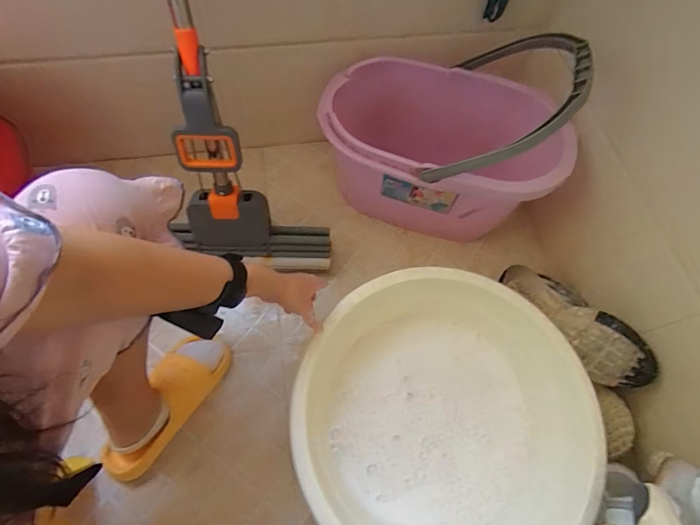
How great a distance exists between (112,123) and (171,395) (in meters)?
0.513

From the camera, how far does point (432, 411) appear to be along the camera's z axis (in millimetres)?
644

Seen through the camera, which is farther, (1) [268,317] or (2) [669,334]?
(1) [268,317]

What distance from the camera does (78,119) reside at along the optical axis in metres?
0.702

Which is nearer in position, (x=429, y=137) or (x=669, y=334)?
(x=669, y=334)

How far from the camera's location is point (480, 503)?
58.9 cm

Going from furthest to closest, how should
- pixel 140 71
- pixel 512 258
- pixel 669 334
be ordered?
pixel 512 258 → pixel 140 71 → pixel 669 334

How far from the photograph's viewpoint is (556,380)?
593mm

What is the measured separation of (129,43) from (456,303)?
0.694 meters

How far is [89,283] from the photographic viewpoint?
0.285 metres

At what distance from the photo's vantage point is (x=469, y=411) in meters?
0.638

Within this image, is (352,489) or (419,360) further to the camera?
(419,360)

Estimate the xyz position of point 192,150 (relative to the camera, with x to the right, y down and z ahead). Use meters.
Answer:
(-0.244, -0.173, 0.584)

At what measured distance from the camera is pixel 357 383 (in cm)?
65.8

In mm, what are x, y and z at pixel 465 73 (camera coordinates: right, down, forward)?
(214, -352, 704)

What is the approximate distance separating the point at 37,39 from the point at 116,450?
0.692 meters

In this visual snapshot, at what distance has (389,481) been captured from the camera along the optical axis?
1.971ft

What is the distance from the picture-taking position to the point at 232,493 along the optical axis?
0.631 m

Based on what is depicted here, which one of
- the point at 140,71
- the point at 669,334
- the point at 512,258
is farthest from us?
the point at 512,258

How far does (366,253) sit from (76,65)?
2.059 feet

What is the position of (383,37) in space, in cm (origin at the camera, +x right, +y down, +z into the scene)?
(6.3, -42.5, 71.3)

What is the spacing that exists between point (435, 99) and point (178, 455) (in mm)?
816

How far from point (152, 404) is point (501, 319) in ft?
1.835
